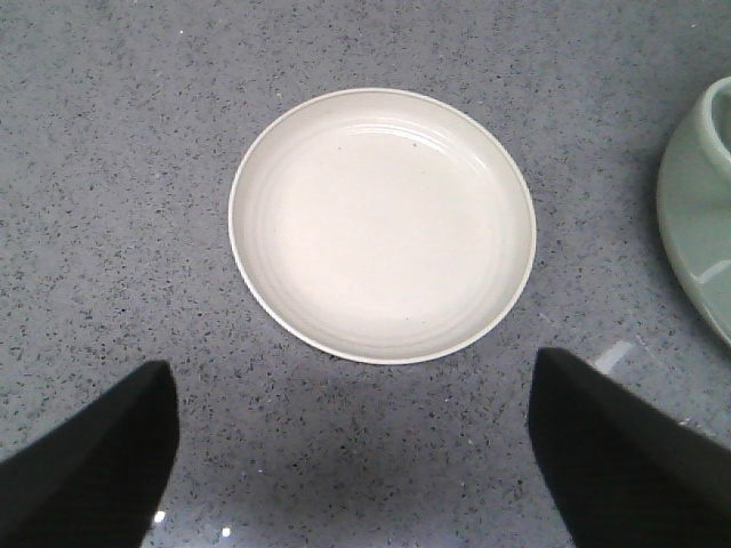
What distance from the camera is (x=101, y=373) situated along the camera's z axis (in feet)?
1.106

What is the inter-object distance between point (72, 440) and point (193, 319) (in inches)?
10.80

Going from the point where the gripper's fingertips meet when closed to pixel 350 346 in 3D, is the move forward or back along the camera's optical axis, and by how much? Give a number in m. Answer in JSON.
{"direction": "forward", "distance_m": 0.213}

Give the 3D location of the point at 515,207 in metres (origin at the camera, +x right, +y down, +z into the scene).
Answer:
(0.108, -0.029, 0.377)

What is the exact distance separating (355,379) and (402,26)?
292 mm

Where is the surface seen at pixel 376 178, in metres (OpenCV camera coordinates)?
(0.017, -0.050, 0.392)

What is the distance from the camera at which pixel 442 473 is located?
326 millimetres

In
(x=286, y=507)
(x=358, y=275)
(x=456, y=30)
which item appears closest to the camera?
(x=286, y=507)

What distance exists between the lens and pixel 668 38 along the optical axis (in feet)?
1.576

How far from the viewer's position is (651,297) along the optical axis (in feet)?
1.255

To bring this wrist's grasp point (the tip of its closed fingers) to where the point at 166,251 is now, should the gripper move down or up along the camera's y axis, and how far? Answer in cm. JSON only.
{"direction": "up", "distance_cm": 2.9}

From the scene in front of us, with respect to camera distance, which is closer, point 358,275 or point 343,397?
point 343,397

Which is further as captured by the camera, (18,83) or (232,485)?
(18,83)

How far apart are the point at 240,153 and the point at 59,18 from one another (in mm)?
192

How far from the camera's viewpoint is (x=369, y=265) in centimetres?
36.5

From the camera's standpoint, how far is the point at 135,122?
412 mm

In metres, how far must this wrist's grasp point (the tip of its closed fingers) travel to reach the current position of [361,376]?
0.229

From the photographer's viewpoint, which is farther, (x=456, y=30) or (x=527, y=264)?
(x=456, y=30)

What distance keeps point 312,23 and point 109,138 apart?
0.603ft

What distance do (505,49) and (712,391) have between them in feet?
0.957

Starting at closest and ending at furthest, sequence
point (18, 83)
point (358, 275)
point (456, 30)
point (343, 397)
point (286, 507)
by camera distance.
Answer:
1. point (286, 507)
2. point (343, 397)
3. point (358, 275)
4. point (18, 83)
5. point (456, 30)

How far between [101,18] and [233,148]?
16.4 centimetres

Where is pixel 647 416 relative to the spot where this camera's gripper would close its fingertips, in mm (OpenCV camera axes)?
(46, -4, -31)

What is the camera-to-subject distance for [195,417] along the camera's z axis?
0.330 m

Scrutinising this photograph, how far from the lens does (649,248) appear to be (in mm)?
397

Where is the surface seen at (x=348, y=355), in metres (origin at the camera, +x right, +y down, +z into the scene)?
(-0.002, 0.060, 0.322)

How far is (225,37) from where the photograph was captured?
1.477 ft
